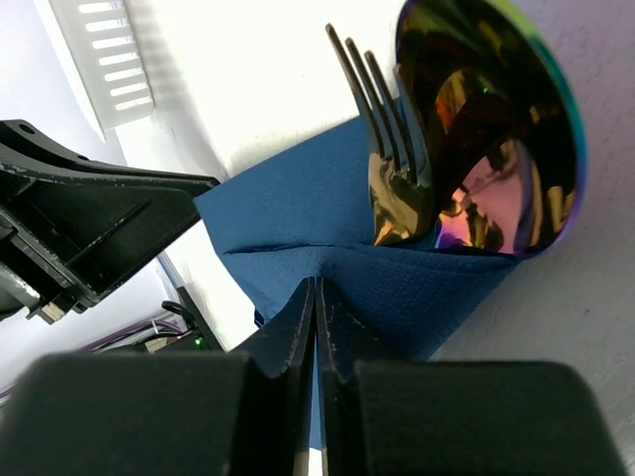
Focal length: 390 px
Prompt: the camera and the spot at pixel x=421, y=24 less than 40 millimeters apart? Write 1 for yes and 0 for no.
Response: 0

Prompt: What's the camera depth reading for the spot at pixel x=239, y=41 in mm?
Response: 153 millimeters

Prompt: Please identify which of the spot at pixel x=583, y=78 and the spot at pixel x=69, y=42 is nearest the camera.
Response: the spot at pixel x=583, y=78

